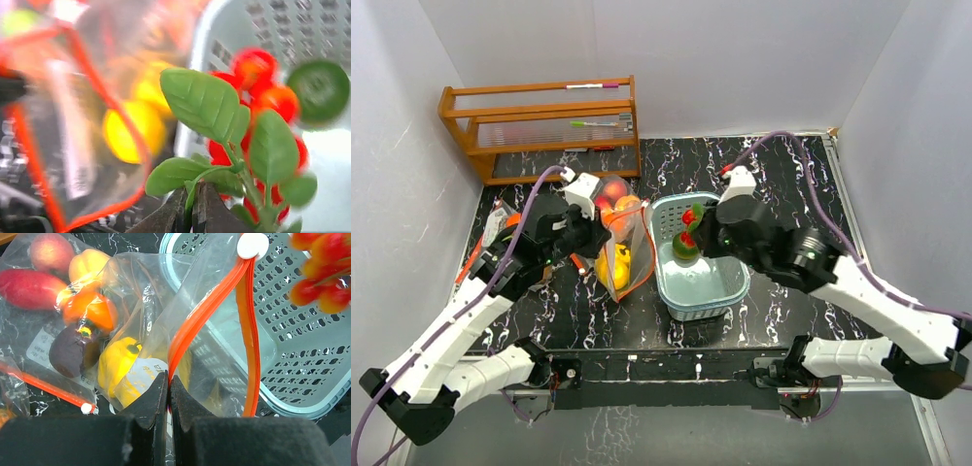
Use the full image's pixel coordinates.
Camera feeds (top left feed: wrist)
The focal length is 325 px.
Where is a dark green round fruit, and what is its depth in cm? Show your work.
Location: (319, 91)
Opposite edges: (310, 61), (332, 121)
Size in the image = √((332 − 310)² + (121 − 61)²) = 64 px
Physical size ≈ 7.4 cm
Distance from the camera = focal length × physical size ÷ size in the image = 325 × 7.4 ÷ 64 = 37.6 cm
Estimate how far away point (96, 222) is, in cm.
51.3
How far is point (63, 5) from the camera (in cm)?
49.0
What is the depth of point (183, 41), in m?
0.422
